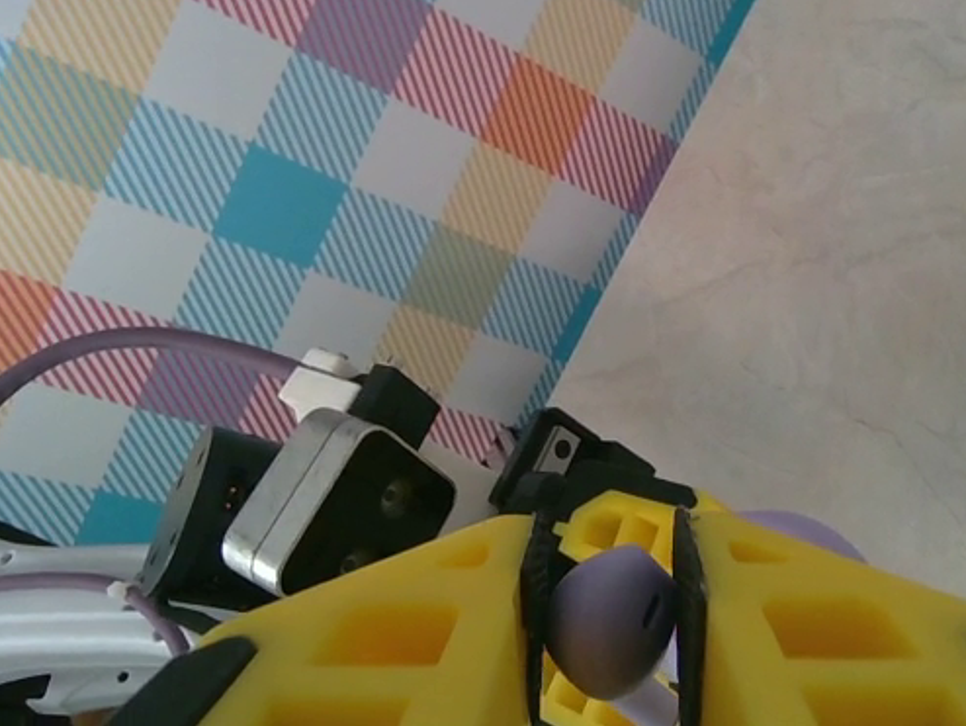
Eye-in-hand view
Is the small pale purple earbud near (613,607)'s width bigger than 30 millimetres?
No
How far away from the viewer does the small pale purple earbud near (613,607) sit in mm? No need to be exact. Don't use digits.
Eighty-five millimetres
